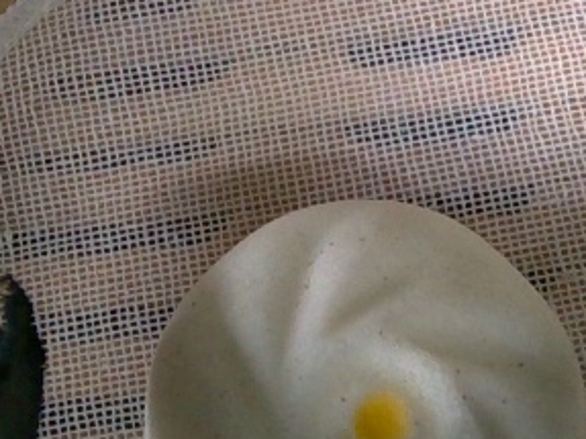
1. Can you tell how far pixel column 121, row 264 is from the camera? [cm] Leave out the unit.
13.1
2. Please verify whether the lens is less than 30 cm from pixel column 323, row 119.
yes
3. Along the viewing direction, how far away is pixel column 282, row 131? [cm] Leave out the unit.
13.5
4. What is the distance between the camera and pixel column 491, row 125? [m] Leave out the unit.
0.135
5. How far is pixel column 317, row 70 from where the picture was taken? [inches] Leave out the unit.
5.4
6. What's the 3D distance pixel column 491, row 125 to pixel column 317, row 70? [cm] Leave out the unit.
3.0
